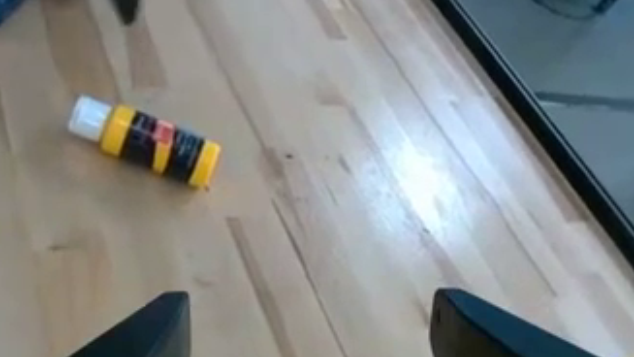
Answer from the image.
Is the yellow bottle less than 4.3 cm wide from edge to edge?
yes
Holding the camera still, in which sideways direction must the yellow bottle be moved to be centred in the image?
right
